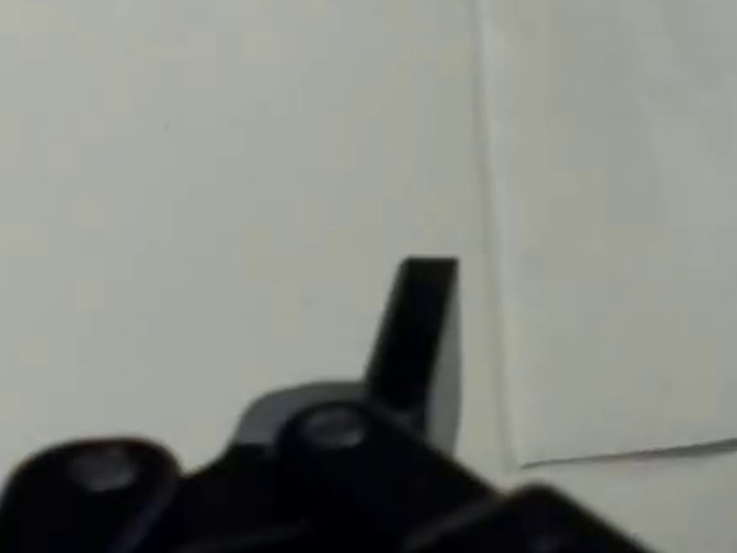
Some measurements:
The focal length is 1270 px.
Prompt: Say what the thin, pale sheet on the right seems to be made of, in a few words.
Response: Paper or thin cloth

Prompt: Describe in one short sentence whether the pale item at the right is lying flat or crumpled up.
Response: It is lying flat.

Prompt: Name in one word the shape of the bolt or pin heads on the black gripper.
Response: Round

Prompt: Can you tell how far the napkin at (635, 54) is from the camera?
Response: 30.6 cm

